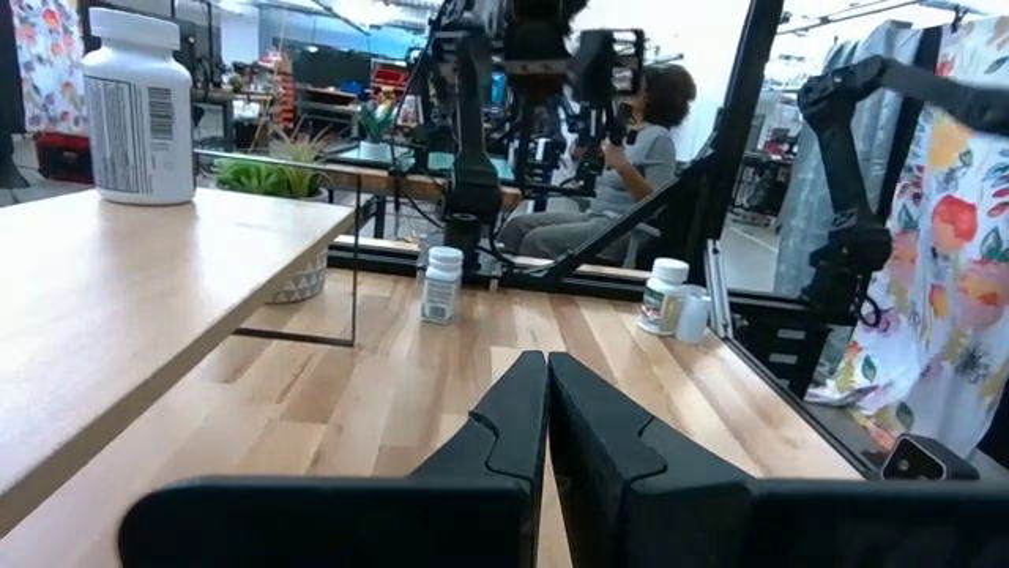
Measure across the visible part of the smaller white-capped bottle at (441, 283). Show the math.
Real span ≈ 9.5 cm
Opposite edges: (437, 323), (446, 246)
Span in pixels = √((446 - 437)² + (323 - 246)²) = 78 px
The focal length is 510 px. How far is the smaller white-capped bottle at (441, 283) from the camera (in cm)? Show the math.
Depth = focal length × real span / span in pixels = 510 × 9.5 / 78 = 62.1 cm
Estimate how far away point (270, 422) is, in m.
0.401
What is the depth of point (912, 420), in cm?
217.4
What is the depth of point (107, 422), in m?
0.160
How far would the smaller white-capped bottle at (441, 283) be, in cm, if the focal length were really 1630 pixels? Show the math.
Depth = focal length × real span / span in pixels = 1630 × 9.5 / 78 = 198.5 cm
